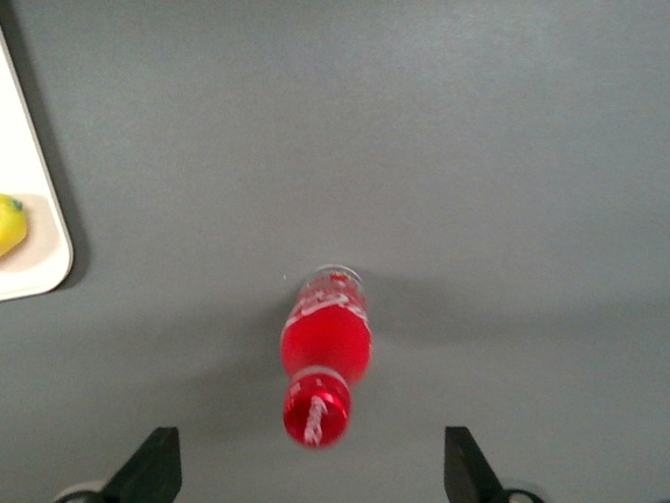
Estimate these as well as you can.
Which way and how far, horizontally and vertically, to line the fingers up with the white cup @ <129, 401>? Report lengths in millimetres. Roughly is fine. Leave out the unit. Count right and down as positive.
No white cup in this image
